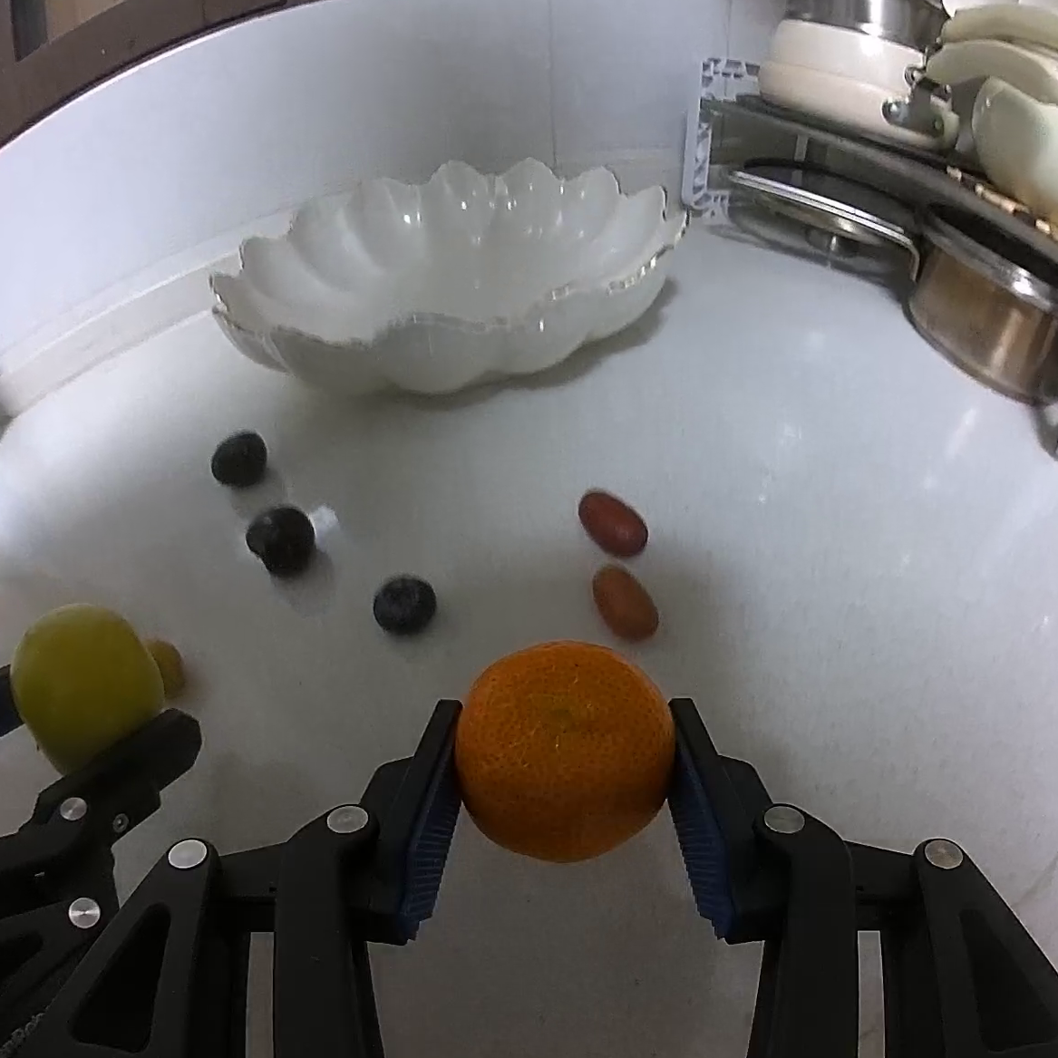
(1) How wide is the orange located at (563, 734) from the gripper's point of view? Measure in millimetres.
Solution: 39
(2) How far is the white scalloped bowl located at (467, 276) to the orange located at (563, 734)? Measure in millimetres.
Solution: 348
